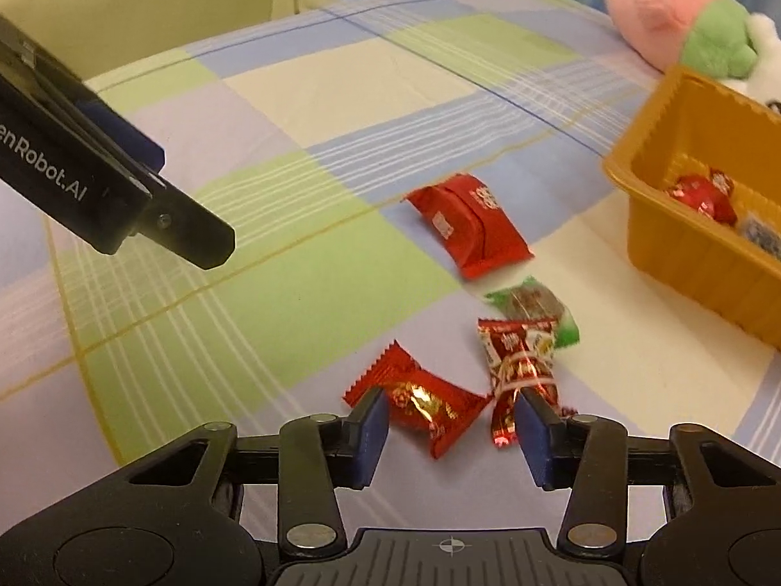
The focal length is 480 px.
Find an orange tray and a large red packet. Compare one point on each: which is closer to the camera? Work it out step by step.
Orange tray: at (772, 313), depth ≈ 21.0 cm
Large red packet: at (468, 223), depth ≈ 23.4 cm
Compare the depths: 21.0 < 23.4
Answer: orange tray
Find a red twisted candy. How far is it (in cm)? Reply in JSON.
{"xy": [519, 364], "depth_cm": 18.4}
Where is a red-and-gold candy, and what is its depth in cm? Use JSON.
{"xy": [426, 404], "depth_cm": 16.8}
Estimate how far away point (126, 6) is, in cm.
84.2
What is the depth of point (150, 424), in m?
0.16
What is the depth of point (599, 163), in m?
0.33
